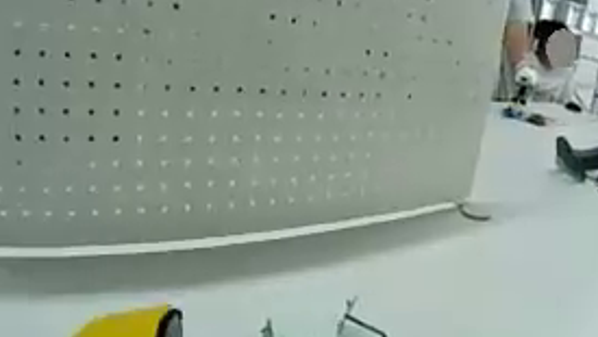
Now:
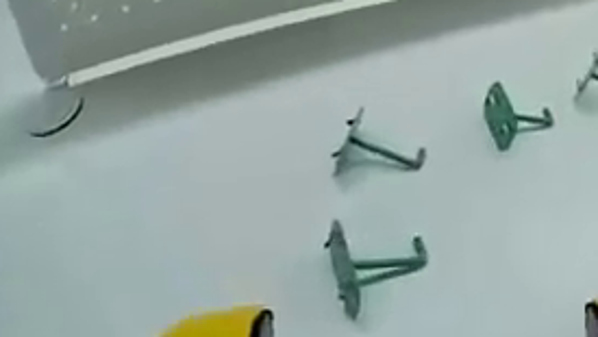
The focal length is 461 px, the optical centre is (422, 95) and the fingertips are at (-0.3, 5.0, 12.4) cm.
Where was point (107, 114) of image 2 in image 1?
[5, 287]
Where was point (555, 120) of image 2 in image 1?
out of view
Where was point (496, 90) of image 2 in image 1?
[269, 323]
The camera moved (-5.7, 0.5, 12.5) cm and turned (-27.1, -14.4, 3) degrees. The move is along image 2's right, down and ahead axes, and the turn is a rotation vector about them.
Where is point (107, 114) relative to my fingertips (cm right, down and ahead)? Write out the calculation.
In image 1: (5, 287)
Lens distortion: too large to triangulate
Depth: about 26.2 cm
Right of the camera: about -21.5 cm
Down from the camera: about 1.3 cm
From the fingertips = (right, down, depth) - fingertips = (-21.5, 1.3, 26.2) - (-0.3, 5.0, 12.4) = (-21.2, -3.7, 13.8) cm
Would the fingertips close on that exact spot? no
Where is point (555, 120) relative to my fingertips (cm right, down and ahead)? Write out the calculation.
In image 1: out of view, so can't triangulate
Depth: about 28.1 cm
Right of the camera: about 8.4 cm
Down from the camera: about 1.6 cm
From the fingertips = (right, down, depth) - fingertips = (8.4, 1.6, 28.1) - (-0.3, 5.0, 12.4) = (8.7, -3.4, 15.7) cm
Would the fingertips close on that exact spot? no
